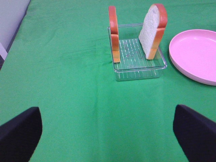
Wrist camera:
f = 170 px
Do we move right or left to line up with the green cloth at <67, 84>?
left
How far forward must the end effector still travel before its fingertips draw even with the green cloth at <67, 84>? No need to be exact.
31 centimeters
